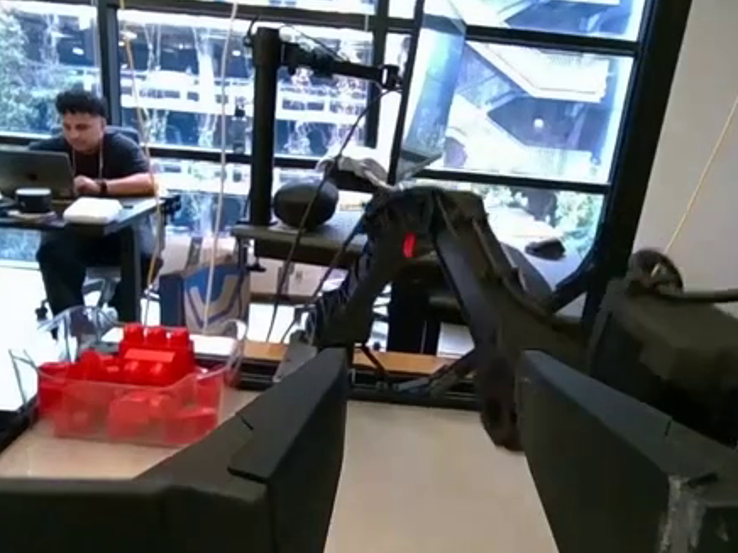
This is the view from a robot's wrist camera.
Is the point at (181, 65) less than 20 feet out from the lens? True or false?
True
Which one is less deep in the scene, the point at (622, 477) or the point at (327, 491)?
The point at (622, 477) is in front.
I'm trying to tell which is farther from the camera, the point at (655, 222) or the point at (58, 536).
the point at (655, 222)
The point at (126, 29) closer than 20 feet to the lens? True or false?
True
How far into the scene is the point at (556, 159), counting from the camera?
The depth is 11.9 feet.
How far from the point at (556, 159) is the point at (622, 477)?
Somewhere around 12.6 feet.
